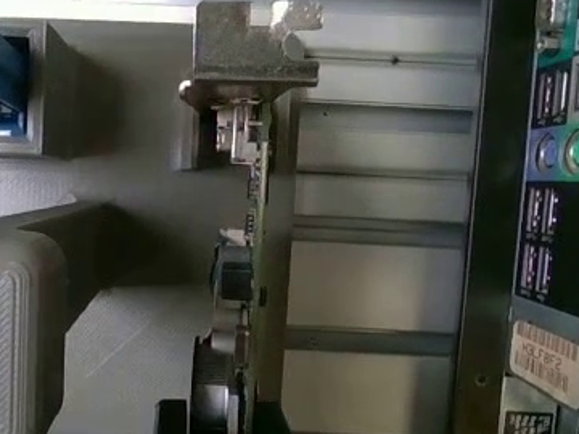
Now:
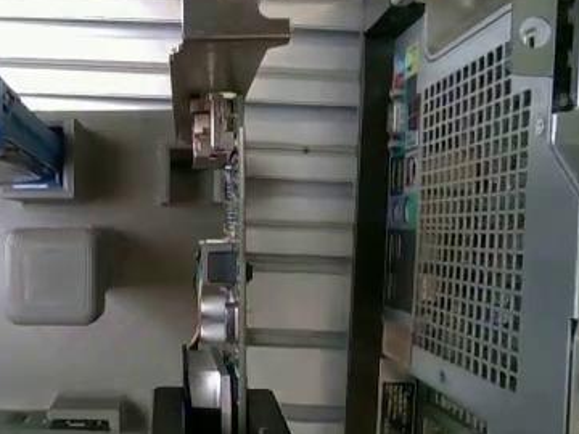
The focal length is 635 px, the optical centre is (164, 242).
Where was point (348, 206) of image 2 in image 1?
[463, 146]
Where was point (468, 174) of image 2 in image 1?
out of view
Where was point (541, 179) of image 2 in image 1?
out of view
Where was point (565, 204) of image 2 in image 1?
out of view
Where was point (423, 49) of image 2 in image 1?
out of view
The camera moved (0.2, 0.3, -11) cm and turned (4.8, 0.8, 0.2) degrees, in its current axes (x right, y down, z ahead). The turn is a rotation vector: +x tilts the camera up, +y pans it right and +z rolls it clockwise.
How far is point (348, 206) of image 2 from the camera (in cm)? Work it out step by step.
Same point in image 1: (463, 146)
Lens distortion: small
Corrected for the turn = (463, 146) rotated by (-4.8, -0.8, -0.2) degrees = (449, 199)
Shift in x = 449 - 348 = 101 px
Pixels from centre = 449 - 164 = 285 px
Depth = (focal length * move right - pixels from centre * move ahead) / shift = (635 * 0.2 - 285 * (-11)) / 101 = (127 - (-3135)) / 101 = 3262 / 101 = 32.3 cm
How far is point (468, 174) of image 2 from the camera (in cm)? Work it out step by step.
Same point in image 1: out of view, so can't triangulate
Estimated depth ~ 22.7 cm
